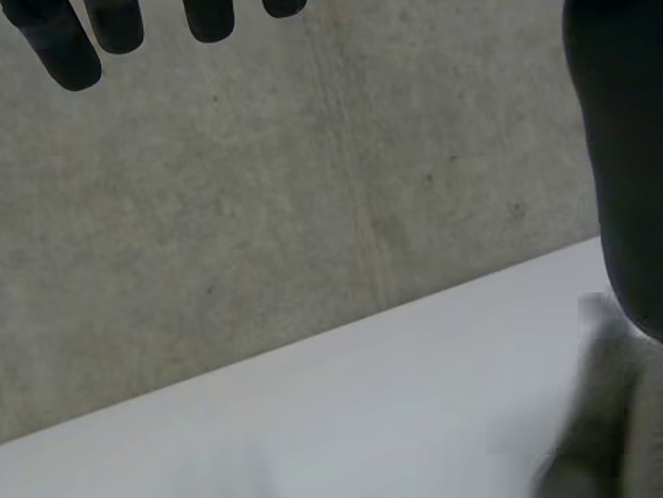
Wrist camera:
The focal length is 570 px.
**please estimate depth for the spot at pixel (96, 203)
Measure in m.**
roughly 0.630m

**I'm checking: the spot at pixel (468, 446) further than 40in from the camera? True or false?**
false

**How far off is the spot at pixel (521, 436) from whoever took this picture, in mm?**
roughly 478mm

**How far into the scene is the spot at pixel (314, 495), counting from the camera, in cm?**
roughly 47.0cm

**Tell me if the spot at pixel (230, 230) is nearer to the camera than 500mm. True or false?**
false

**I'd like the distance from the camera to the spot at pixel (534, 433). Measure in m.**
roughly 0.478m

